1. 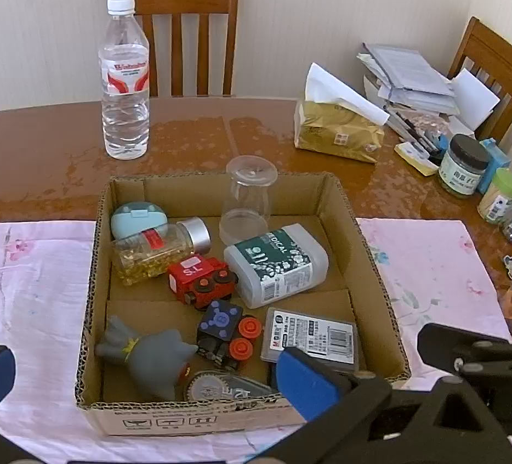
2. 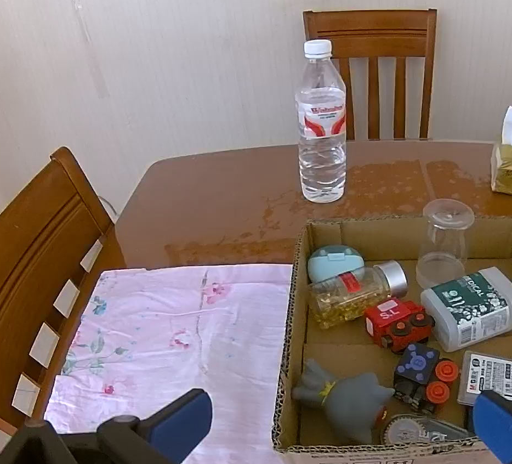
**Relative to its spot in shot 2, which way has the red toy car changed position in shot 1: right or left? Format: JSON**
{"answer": "left"}

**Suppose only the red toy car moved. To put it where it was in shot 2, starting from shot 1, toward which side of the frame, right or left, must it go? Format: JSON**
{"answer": "right"}

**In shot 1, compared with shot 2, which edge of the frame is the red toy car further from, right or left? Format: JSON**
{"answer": "right"}

